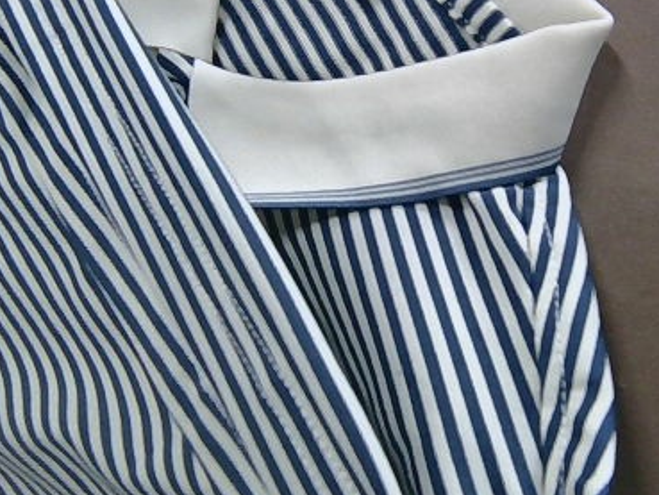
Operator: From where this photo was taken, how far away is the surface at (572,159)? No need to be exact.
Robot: 22 centimetres
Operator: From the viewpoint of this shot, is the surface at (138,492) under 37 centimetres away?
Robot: Yes
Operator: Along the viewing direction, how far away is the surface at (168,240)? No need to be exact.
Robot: 21 centimetres
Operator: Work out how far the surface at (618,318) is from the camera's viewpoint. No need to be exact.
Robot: 21 centimetres
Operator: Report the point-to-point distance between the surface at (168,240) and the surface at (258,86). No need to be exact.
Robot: 5 centimetres
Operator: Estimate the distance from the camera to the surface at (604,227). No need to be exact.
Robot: 21 centimetres
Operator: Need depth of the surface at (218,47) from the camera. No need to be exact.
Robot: 25 centimetres
